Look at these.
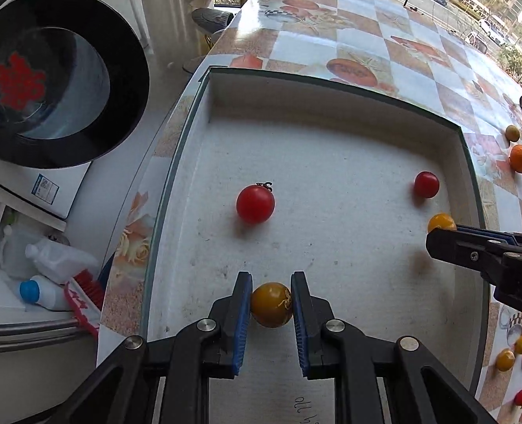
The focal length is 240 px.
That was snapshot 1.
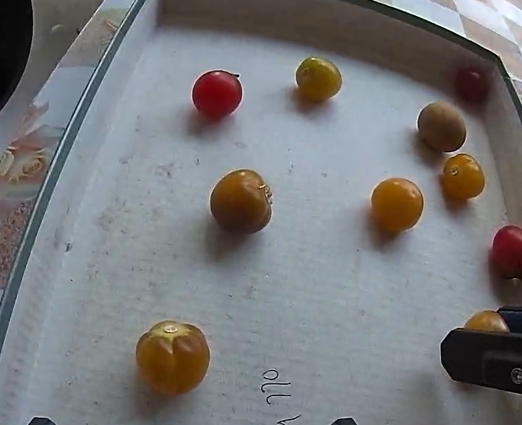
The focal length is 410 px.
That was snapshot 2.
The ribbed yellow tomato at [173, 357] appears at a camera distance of 11 centimeters.
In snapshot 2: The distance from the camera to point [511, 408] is 14 centimeters.
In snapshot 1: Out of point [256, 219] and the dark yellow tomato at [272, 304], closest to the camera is the dark yellow tomato at [272, 304].
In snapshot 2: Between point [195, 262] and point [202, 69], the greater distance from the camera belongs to point [202, 69].
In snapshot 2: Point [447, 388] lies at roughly 14 centimeters from the camera.
